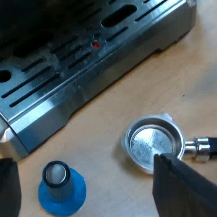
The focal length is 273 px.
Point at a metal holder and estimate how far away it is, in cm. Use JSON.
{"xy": [153, 144], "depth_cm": 30.0}
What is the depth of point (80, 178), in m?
0.29
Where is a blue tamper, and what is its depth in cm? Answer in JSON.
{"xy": [62, 190], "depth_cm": 24.0}
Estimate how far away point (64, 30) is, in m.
0.34
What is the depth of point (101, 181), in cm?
30.3
